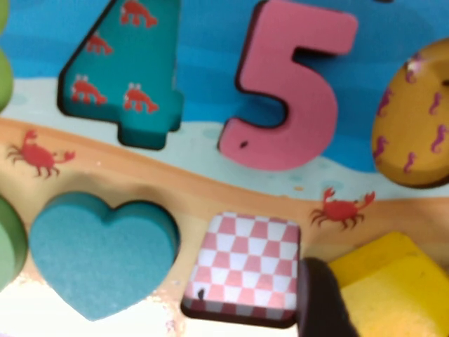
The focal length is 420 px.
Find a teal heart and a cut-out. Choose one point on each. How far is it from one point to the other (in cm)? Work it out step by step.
Teal heart: at (103, 256), depth ≈ 11.1 cm
Cut-out: at (116, 80), depth ≈ 10.7 cm
Offset in the image plane ≈ 4.5 cm
Depth offset = 11.1 - 10.7 = 0.4 cm
Distance = √(offset in the image plane² + depth offset²) = √(4.5² + 0.4²) = 4.5 cm
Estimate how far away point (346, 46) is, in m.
0.097
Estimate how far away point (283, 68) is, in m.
0.098
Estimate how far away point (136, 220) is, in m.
0.108
